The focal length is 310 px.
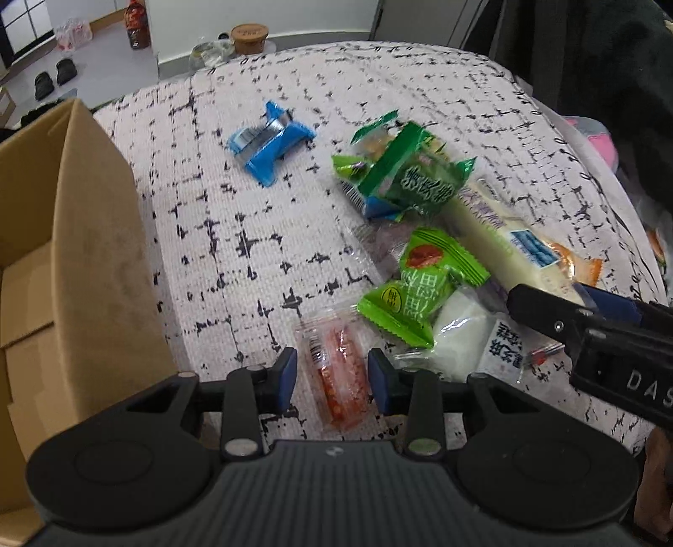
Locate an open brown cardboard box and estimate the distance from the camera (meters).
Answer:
(79,252), 0.088 meters

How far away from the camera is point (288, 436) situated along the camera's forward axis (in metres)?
0.148

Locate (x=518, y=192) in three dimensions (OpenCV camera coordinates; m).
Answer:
(0.147, -0.070, 0.209)

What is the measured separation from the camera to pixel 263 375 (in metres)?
0.100

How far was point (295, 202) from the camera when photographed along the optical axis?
20.1 cm

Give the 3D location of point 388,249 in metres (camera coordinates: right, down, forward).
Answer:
(0.031, -0.018, 0.174)

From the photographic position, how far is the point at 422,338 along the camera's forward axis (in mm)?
146

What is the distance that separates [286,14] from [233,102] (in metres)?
1.125

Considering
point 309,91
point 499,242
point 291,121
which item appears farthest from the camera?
point 309,91

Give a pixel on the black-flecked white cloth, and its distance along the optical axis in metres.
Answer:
(236, 219), 0.192 metres

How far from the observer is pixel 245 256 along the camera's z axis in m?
0.183

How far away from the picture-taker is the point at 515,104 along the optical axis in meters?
0.259

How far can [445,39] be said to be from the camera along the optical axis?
2.542 feet

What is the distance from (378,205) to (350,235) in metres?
0.028

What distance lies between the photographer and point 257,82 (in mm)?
243

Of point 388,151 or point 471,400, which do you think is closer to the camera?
point 471,400

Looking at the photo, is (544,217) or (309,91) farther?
(309,91)

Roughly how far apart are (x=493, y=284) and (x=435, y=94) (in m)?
0.214

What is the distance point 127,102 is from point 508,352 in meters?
0.375
